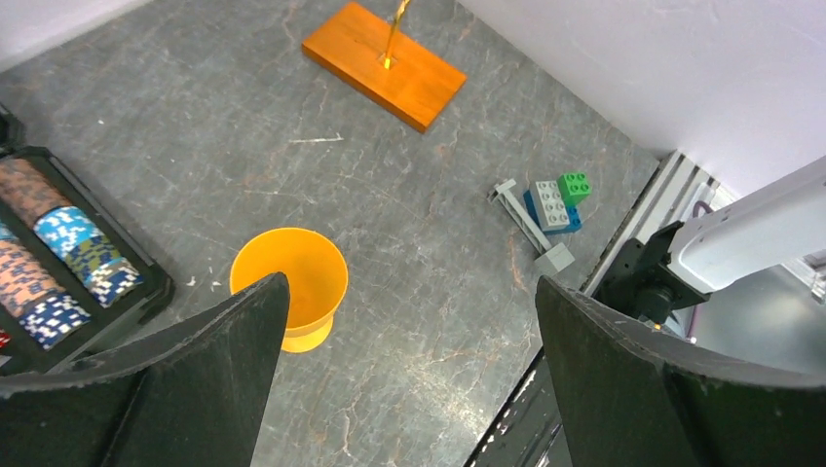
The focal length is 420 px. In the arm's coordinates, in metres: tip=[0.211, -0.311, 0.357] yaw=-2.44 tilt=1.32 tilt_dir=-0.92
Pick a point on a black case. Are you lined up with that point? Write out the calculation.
Black case: at (116, 320)
Going straight down, the gripper lands at: (354, 382)
Gap right in the picture ≈ -0.222 m
Gap up in the picture ≈ 0.045 m
Picture right, in the arm's axes = (cos(yaw), sin(yaw)) = (cos(-2.44), sin(-2.44)) = (-0.764, -0.645)
Picture up, in the arm's axes = (-sin(yaw), cos(yaw)) = (0.645, -0.764)
Move = gap right · picture right + gap up · picture up = -0.222 · (-0.764, -0.645) + 0.045 · (0.645, -0.764) = (0.199, 0.109) m
Goal = tip + move = (0.211, -0.311) + (0.199, 0.109) = (0.410, -0.202) m
Distance to move = √(0.199² + 0.109²) = 0.227 m
Lined up (within 0.02 m)? 0.227 ≥ 0.02, so no
